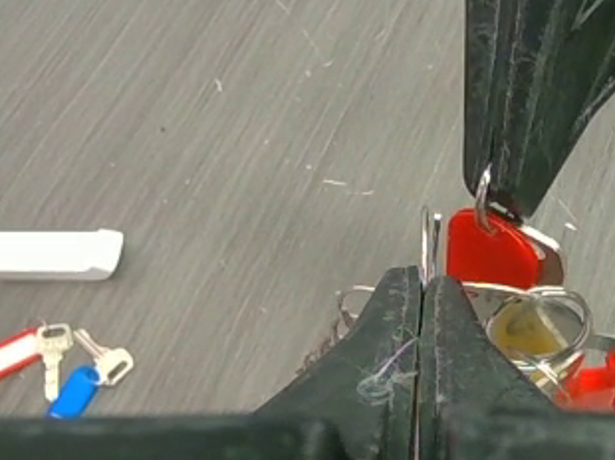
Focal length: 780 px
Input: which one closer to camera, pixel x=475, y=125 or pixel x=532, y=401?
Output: pixel x=532, y=401
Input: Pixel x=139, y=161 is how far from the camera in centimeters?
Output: 61.1
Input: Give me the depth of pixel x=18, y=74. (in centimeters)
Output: 67.7
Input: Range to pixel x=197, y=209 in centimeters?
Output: 58.0
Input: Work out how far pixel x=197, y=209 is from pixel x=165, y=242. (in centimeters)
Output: 3.3
